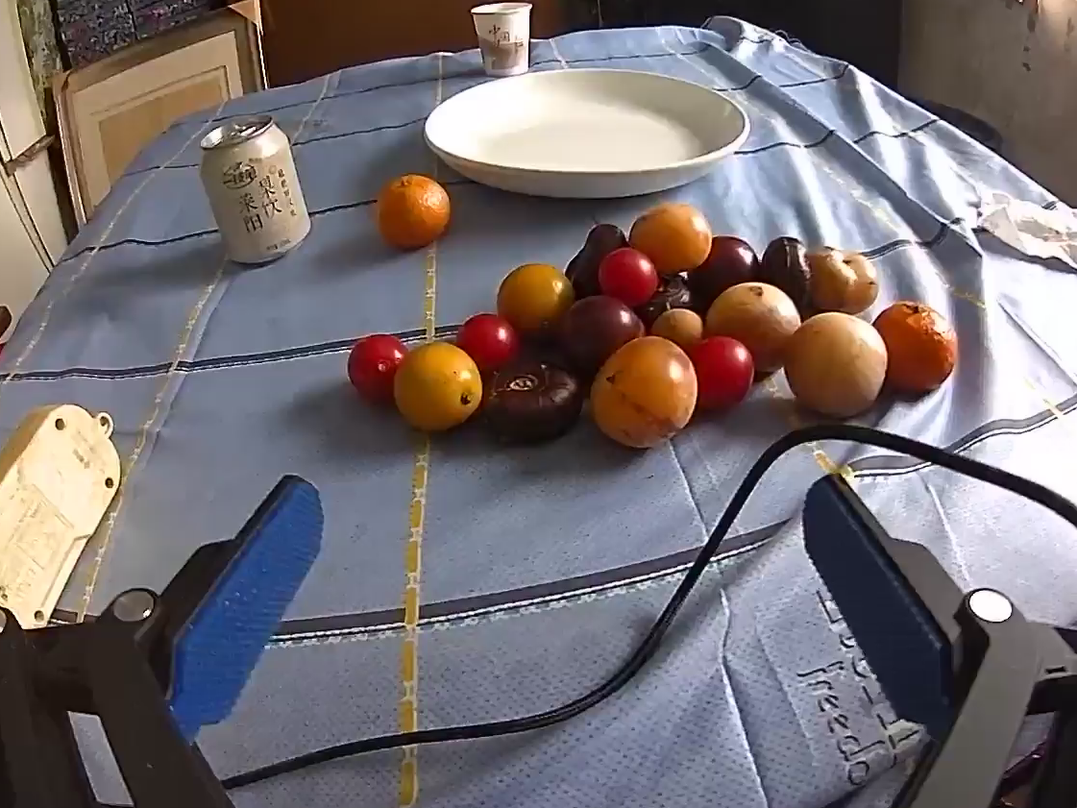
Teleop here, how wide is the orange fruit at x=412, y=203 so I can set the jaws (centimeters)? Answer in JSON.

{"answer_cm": 4.7}

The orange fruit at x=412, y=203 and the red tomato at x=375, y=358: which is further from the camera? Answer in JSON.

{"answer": "orange fruit"}

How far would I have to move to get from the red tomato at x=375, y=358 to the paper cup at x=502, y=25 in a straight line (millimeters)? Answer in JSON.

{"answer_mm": 522}

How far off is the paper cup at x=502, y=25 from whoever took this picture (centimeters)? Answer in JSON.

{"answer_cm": 62.9}

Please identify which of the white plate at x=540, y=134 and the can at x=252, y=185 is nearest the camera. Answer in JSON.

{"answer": "can"}

